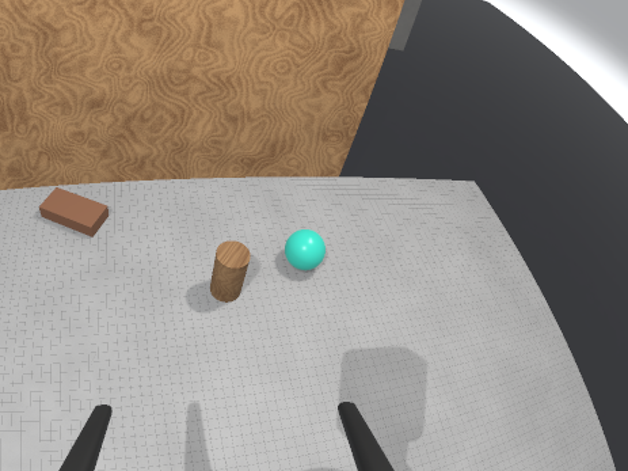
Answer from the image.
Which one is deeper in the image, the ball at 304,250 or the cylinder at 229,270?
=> The ball.
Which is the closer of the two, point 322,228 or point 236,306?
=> Point 236,306.
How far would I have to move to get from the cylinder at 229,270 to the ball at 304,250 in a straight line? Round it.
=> 8 cm.
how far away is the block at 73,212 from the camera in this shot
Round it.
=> 38 cm.
